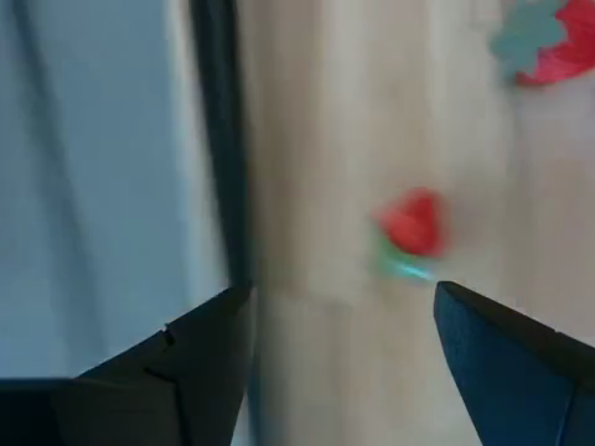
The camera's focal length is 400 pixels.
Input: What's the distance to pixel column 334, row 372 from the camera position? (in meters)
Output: 0.230 m
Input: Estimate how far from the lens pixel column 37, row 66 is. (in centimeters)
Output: 24.0 cm
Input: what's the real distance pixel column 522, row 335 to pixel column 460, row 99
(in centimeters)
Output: 14.2 cm
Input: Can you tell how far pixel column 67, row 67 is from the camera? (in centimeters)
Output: 23.8 cm
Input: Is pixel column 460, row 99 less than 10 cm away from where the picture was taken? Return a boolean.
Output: false
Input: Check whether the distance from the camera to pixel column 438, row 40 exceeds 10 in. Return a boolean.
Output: false
